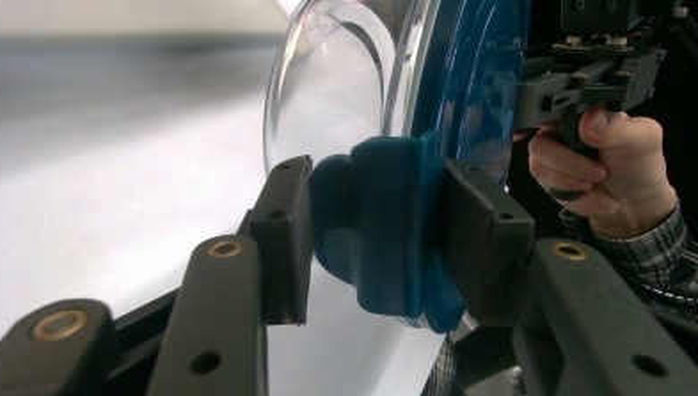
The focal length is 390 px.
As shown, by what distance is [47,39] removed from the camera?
206 mm

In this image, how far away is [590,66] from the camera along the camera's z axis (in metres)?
0.221

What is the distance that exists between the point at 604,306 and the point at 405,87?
0.244 feet

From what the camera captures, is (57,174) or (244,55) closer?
(57,174)

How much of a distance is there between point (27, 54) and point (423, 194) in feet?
0.759

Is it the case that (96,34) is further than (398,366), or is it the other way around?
(398,366)

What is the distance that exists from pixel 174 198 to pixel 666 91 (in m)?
1.309

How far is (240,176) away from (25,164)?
0.113 meters

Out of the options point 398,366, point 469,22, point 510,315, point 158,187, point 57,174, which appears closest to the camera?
point 510,315

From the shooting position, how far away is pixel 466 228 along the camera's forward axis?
9.2 centimetres

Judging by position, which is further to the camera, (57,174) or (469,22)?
(57,174)

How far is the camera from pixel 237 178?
0.260m

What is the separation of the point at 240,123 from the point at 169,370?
0.259 metres

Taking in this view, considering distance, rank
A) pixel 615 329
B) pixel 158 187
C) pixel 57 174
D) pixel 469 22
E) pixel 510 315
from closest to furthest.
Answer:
pixel 615 329 → pixel 510 315 → pixel 469 22 → pixel 57 174 → pixel 158 187

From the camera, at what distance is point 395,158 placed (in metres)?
0.097

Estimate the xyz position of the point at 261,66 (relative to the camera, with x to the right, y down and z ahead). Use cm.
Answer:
(-7.7, -11.7, 34.3)

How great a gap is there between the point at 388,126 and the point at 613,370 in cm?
8.3

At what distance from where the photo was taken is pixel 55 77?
21.3cm

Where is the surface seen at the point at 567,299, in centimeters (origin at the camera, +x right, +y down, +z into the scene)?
(3.5, 1.6, 6.1)

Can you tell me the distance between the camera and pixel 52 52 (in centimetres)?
21.4

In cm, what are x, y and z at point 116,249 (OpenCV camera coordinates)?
(-11.3, 2.5, 18.7)

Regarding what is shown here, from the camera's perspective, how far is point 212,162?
25.3cm

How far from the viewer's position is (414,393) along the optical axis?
0.860ft
